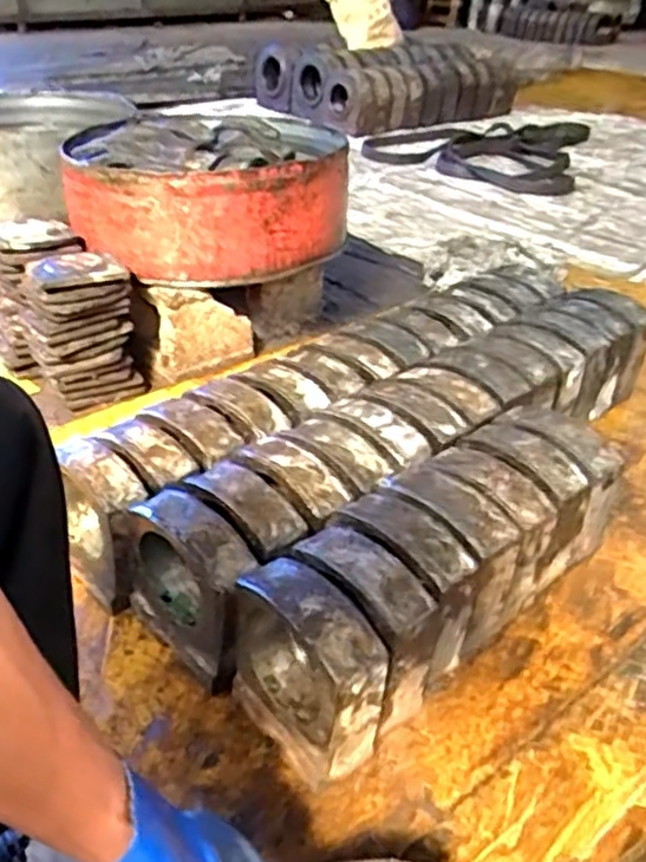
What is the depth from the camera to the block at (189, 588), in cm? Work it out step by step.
Edges: (194, 496), (194, 674)
Real span across the line of sight ≈ 21.2 cm
Span in pixels = 674 - 496 = 178 px
Focal length ≈ 770 px
Distance = focal length · real span / span in pixels = 770 · 21.2 / 178 = 91.7 cm
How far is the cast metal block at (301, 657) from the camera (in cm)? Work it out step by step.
Edges: (307, 566), (309, 781)
Real span across the line of sight ≈ 21.5 cm
Span in pixels = √((309 - 307)² + (781 - 566)²) = 215 px
Distance = focal length · real span / span in pixels = 770 · 21.5 / 215 = 77.0 cm
